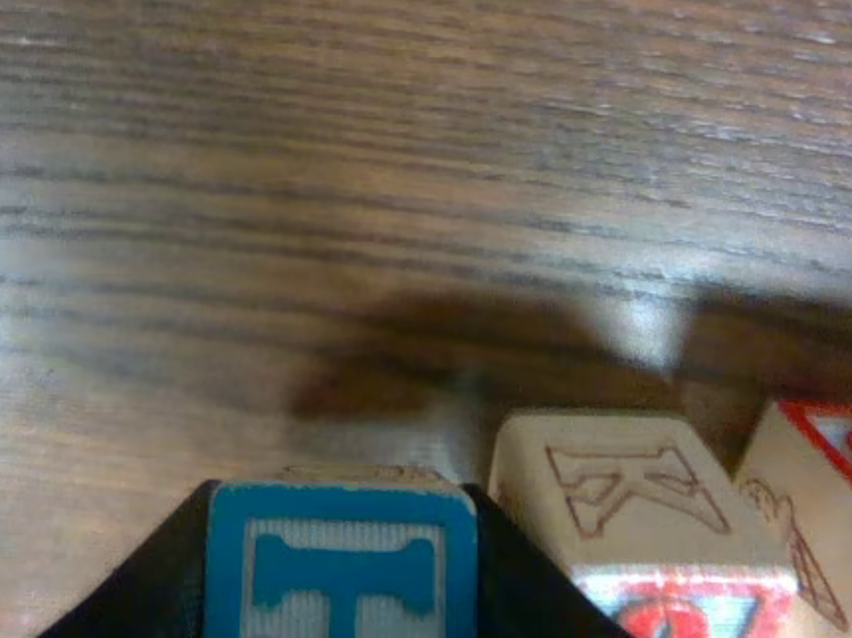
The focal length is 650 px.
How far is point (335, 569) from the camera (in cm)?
7.1
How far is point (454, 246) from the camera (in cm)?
9.0
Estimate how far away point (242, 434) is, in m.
0.10
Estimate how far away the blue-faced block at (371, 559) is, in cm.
7.2
